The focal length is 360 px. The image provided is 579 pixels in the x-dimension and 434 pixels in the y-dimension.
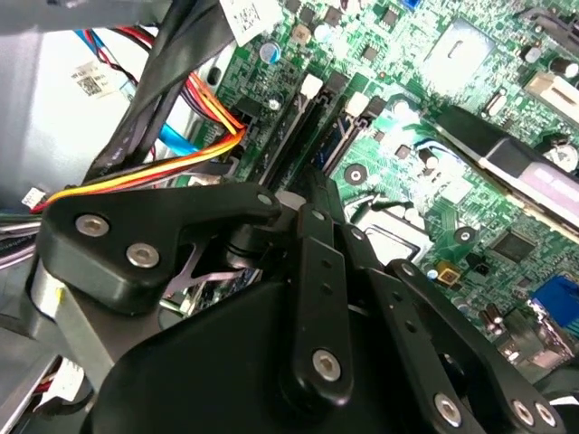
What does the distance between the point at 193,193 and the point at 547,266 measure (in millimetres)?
218

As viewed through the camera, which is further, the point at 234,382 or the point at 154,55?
the point at 154,55

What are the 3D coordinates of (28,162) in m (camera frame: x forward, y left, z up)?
(0.205, 0.151, 0.030)

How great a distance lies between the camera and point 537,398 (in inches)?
3.34

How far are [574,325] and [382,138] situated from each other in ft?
0.497

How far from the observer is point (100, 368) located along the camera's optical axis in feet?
0.212

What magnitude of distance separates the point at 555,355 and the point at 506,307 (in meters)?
0.036

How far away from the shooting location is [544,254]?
0.684 feet

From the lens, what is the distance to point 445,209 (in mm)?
195

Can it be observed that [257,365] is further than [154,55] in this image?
No

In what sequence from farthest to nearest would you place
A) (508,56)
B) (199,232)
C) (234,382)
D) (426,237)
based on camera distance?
(426,237) > (508,56) > (199,232) > (234,382)

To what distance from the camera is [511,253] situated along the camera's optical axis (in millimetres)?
206

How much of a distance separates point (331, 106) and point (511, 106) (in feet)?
0.278

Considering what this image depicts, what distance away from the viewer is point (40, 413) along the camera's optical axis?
190mm

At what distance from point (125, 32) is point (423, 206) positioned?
15.9cm

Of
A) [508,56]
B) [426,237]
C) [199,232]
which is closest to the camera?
[199,232]

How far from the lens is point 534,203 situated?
0.379 ft

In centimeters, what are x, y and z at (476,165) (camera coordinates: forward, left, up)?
(13.1, -6.9, 1.8)

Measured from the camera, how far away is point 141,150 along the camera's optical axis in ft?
0.437

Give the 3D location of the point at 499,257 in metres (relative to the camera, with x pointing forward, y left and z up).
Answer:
(0.209, -0.125, -0.025)

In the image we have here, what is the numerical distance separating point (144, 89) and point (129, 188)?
0.042m

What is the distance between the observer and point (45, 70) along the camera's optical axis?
18.0 cm

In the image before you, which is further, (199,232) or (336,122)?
(336,122)
